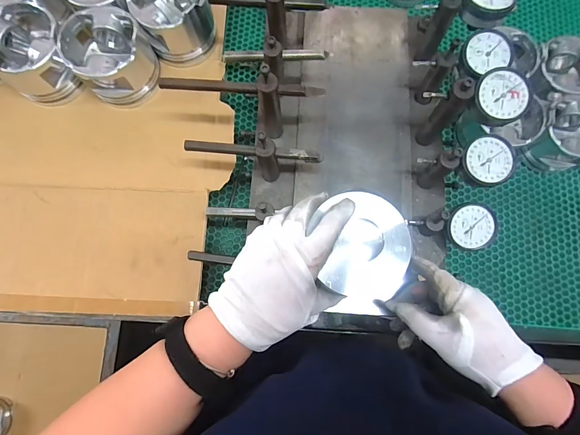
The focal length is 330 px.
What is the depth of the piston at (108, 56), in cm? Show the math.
Edges: (70, 15), (149, 95)
Physical size ≈ 15.3 cm
Size in pixels = sqrt((149 - 70)^2 + (95 - 15)^2) = 112 px
Depth = focal length * physical size / size in pixels = 330 * 15.3 / 112 = 45.1 cm
